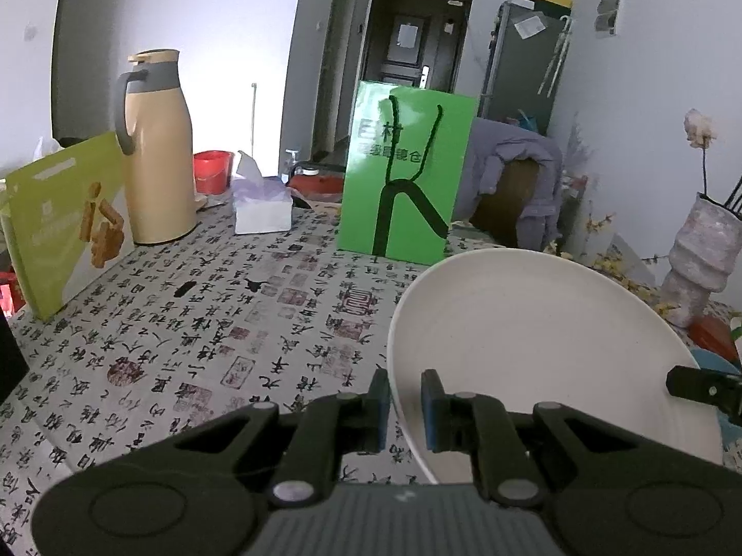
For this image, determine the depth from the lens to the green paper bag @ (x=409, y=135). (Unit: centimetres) Roughly 54.3 centimetres from the viewpoint.
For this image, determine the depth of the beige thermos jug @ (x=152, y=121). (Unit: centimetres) Roughly 46.0 centimetres from the viewpoint.
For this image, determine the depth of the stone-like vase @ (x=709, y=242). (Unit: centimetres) Roughly 52.9 centimetres from the viewpoint.
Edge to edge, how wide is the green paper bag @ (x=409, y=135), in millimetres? It's about 175 millimetres across.
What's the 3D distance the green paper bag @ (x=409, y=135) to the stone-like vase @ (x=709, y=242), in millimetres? My estimate is 559 millimetres.
